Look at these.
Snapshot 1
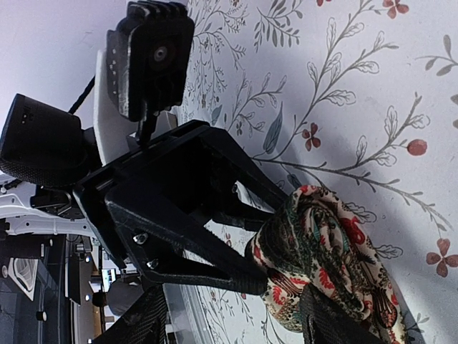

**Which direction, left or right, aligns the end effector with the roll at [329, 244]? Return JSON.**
{"result": "right"}

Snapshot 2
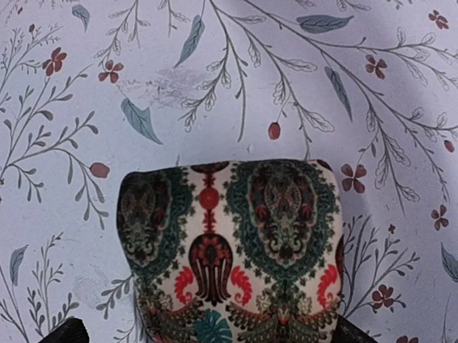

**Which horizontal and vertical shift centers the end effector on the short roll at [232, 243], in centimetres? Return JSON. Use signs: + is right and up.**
{"right_cm": 0.6, "up_cm": 4.7}

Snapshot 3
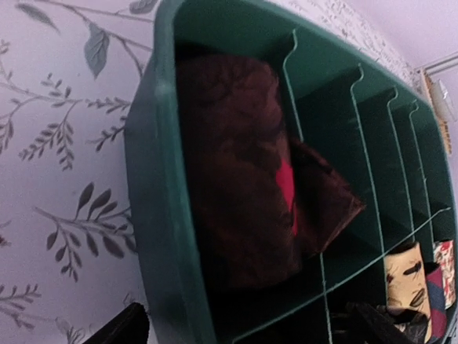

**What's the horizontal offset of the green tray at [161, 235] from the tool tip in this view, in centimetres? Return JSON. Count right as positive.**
{"right_cm": -2.9}

